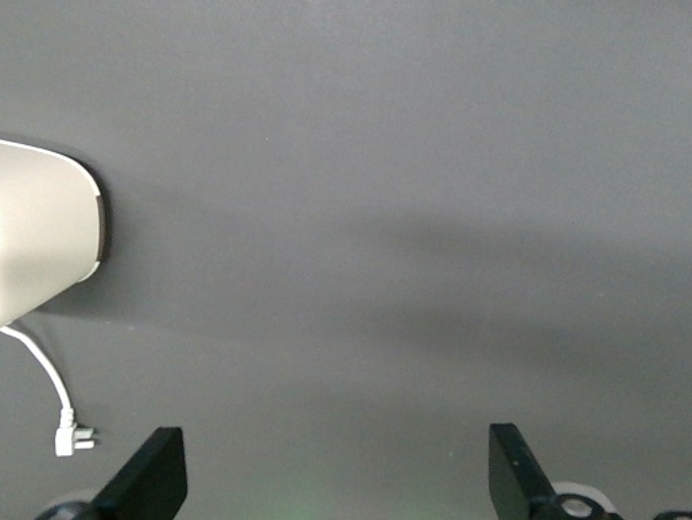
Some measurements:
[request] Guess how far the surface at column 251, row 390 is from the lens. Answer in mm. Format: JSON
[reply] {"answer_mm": 600}
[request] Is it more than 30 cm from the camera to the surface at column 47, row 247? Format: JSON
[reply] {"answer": true}
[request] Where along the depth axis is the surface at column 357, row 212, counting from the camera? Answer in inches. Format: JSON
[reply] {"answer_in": 20.4}
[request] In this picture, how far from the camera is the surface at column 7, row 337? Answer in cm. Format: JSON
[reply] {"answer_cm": 60.5}
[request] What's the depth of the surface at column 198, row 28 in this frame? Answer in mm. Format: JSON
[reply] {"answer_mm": 477}
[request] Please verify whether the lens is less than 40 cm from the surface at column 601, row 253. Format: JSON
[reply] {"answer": false}
